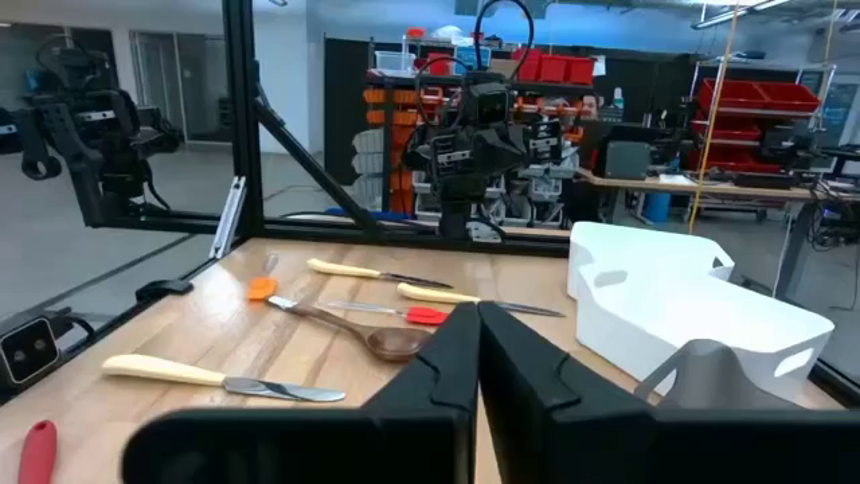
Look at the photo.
Q1. If the red utensil at (40, 441) were exchanged with the brown wooden spoon at (395, 343), would the red utensil at (40, 441) have to travel rightward in the camera's view?
A1. yes

Q2. If the brown wooden spoon at (395, 343) is struck on the side facing away from the red utensil at (40, 441), which way does it get knocked from the camera's view, right or left?
A2. left

Q3. If a cord tied at the lens exactly reached the red utensil at (40, 441), would it be too short for the brown wooden spoon at (395, 343)?
A3. yes

Q4. Would a depth camera at this viewpoint give the brown wooden spoon at (395, 343) a greater depth reading than the red utensil at (40, 441)?
A4. yes

Q5. If you slide a sheet of paper up over the printed photo from its bottom edge, which of the red utensil at (40, 441) or the brown wooden spoon at (395, 343) gets hidden first?
A5. the red utensil

